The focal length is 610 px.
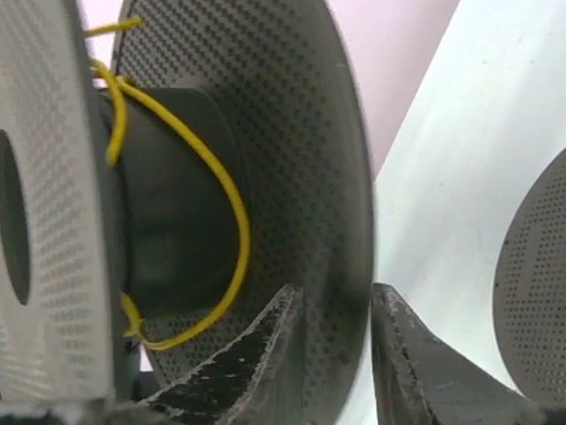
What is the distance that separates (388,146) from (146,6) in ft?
2.024

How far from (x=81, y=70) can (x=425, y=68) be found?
77.1 cm

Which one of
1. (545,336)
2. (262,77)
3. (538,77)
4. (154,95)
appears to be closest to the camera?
(262,77)

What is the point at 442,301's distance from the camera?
533 mm

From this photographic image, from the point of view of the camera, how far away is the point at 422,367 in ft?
0.298

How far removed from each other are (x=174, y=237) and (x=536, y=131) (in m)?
0.423

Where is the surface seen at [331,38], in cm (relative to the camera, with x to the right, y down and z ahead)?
(1.2, -4.3, 15.1)

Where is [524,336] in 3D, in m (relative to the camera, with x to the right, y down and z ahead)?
(0.142, 0.073, 0.344)

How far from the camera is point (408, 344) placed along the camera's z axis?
10.1 centimetres

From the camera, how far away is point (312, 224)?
6.54 inches

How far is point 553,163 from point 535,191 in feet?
0.071

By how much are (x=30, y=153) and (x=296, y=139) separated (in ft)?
0.222

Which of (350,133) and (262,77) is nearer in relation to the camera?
(350,133)

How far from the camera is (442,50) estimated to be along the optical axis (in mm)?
742

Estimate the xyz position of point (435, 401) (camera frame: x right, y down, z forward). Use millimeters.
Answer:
(20, 24, 76)

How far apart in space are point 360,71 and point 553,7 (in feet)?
0.909

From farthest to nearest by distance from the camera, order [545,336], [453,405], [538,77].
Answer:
[538,77], [545,336], [453,405]

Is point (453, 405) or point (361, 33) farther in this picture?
point (361, 33)

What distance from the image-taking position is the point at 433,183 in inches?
24.77

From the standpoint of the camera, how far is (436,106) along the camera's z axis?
0.691 meters

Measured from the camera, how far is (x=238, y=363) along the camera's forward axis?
96 millimetres

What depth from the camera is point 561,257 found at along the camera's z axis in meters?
0.345

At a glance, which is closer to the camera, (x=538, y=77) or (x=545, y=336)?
(x=545, y=336)
